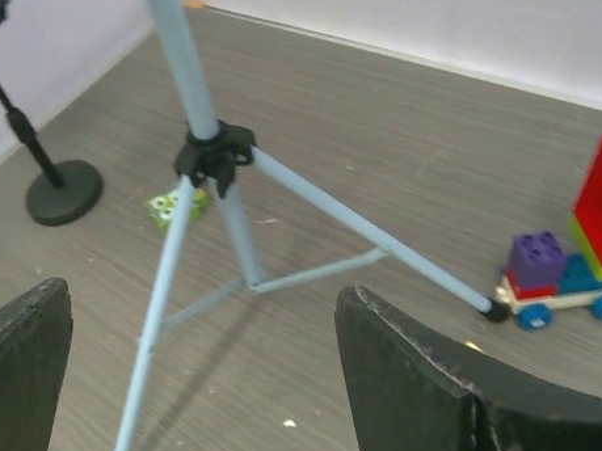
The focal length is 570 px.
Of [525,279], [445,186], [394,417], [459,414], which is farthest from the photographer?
[445,186]

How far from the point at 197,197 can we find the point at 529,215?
0.367 meters

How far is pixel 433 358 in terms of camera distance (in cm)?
9.5

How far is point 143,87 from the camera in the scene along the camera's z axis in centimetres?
86.2

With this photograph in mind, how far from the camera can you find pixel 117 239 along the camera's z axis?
0.681m

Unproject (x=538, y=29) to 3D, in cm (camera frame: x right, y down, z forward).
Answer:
(27.5, -23.1, 71.2)

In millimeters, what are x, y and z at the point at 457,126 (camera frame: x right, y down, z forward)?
(187, -121, 730)

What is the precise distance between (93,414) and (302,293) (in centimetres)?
24.8

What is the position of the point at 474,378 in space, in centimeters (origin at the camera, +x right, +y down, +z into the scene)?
(2.5, 2.2, 8.7)

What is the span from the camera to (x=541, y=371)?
21.07 inches

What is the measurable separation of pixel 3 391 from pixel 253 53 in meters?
0.841

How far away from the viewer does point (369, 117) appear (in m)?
0.761

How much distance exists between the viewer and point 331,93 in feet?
2.615

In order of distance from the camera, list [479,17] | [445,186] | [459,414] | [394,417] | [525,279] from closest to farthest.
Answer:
[459,414]
[394,417]
[525,279]
[445,186]
[479,17]

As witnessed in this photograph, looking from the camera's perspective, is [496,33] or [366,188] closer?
[366,188]

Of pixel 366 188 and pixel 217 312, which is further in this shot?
pixel 366 188

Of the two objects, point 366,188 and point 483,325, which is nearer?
point 483,325

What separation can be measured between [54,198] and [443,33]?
0.561m

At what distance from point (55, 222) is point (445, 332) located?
19.11 inches

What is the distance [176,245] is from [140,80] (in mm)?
541

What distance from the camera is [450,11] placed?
29.74 inches

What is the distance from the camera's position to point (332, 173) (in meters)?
0.708

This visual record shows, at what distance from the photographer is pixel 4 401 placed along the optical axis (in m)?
0.094
